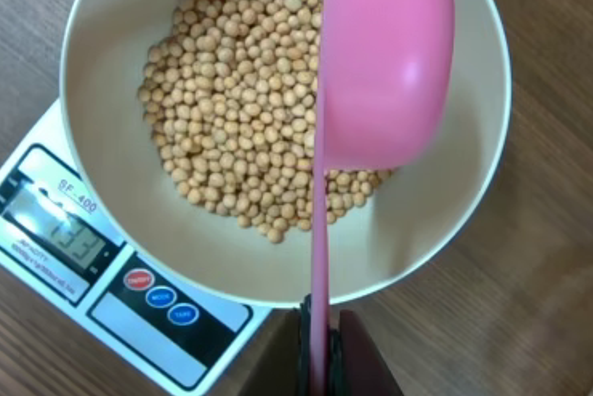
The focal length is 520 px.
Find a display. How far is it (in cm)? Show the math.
Position in the image: (32, 210)
Edges: (14, 197), (97, 252)
Span in the image = sqrt((97 - 14)^2 + (252 - 197)^2) = 100 px
True span ≈ 5.0 cm
Depth = focal length * true span / span in the image = 520 * 5.0 / 100 = 26.0 cm
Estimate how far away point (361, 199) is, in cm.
24.9
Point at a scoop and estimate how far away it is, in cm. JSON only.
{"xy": [411, 42], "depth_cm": 11.6}
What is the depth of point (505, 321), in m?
0.300
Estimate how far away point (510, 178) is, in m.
0.306
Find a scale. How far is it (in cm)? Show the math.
Position in the image: (178, 331)
Edges: (4, 163), (235, 355)
Span in the image = sqrt((235 - 4)^2 + (355 - 163)^2) = 300 px
True span ≈ 15.2 cm
Depth = focal length * true span / span in the image = 520 * 15.2 / 300 = 26.3 cm
